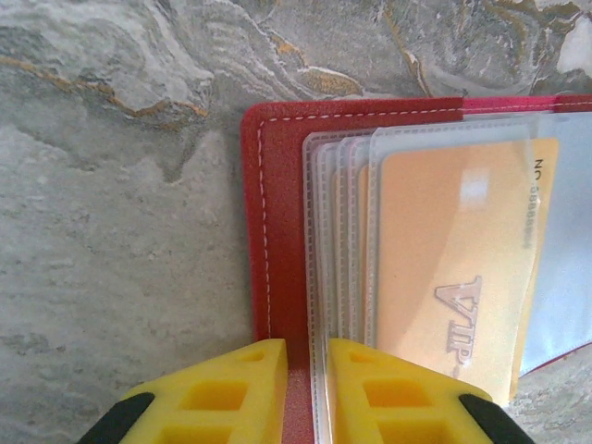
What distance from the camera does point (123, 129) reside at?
7.0 cm

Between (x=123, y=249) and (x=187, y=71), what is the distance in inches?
1.51

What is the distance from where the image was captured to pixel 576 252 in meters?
0.13

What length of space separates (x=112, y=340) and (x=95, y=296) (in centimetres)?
1.1

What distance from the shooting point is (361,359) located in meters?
0.08

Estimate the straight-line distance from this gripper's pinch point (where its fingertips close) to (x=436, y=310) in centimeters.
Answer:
3.7

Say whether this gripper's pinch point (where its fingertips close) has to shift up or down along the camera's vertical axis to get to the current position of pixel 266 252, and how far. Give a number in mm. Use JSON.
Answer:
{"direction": "up", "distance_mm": 28}

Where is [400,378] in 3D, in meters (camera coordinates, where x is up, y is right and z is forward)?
(-0.030, 0.019, 0.069)

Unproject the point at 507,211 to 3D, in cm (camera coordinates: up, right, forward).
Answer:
(0.3, 5.4, 9.4)

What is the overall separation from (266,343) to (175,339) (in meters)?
0.02

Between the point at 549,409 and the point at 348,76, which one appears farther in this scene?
the point at 549,409

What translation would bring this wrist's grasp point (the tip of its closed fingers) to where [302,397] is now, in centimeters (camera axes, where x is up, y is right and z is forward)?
(-1.1, -0.1, 0.3)

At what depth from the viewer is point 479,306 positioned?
100mm

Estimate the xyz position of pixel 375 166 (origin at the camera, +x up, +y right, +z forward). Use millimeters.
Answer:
(12, 17, 81)

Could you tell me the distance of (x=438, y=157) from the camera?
0.277 ft

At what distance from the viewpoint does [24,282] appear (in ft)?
0.23

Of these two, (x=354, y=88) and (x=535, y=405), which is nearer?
(x=354, y=88)

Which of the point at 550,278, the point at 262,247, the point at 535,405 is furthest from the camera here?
the point at 535,405

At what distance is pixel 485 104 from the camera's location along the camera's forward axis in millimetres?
101

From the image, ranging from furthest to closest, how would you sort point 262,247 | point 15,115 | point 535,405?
point 535,405 > point 262,247 > point 15,115

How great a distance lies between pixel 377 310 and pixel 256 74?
0.203 feet

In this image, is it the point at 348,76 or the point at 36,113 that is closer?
the point at 36,113

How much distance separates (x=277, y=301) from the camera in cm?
8.7

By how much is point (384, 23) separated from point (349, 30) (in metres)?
0.01

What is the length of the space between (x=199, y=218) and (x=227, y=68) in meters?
0.03

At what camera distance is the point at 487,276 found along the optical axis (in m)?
0.10

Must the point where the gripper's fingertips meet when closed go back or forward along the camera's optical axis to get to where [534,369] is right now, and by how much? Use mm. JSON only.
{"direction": "forward", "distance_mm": 56}
